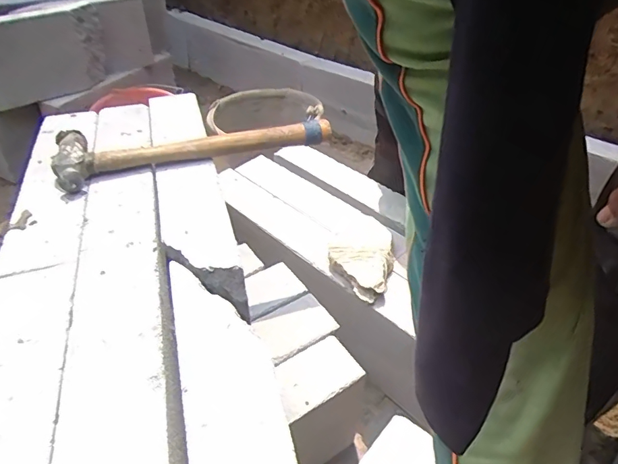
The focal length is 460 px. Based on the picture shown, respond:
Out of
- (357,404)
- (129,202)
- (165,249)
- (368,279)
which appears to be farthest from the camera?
(357,404)

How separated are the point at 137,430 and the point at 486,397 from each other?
0.24 m

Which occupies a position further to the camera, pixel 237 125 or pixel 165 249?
pixel 237 125

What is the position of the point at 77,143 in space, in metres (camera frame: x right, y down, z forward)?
(-0.288, -0.110, 0.570)

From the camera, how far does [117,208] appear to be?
511 millimetres

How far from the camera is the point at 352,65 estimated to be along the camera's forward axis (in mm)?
1395

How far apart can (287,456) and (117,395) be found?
0.435ft

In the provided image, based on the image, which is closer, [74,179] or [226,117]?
[74,179]

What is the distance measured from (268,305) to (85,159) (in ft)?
1.00

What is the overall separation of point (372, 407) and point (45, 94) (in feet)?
3.70

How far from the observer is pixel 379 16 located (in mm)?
210

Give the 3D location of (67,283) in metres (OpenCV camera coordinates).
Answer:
(-0.223, 0.048, 0.424)

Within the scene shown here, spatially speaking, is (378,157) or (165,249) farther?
(378,157)

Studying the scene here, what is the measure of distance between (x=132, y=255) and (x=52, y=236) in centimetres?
9.4

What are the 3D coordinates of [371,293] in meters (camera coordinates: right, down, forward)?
(0.090, 0.088, 0.663)

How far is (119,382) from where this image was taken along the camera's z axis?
0.35m

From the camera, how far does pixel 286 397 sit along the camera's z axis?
22.04 inches

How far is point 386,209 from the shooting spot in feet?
2.72

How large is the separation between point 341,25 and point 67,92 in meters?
0.79

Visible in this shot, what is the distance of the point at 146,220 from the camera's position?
0.50m

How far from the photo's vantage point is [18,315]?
389mm

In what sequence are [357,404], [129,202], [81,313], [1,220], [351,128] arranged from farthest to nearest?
[351,128]
[1,220]
[357,404]
[129,202]
[81,313]

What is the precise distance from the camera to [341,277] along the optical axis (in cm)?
69.1
